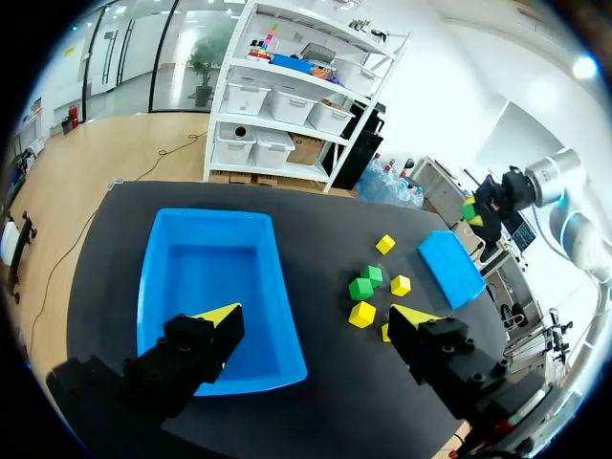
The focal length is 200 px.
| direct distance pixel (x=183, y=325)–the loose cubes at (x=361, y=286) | 31 cm |
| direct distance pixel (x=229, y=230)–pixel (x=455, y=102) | 304 cm |
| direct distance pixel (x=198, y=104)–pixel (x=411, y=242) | 306 cm |
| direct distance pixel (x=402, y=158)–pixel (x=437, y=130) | 69 cm |
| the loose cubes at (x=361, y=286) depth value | 33 cm |
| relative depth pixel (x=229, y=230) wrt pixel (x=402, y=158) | -202 cm |
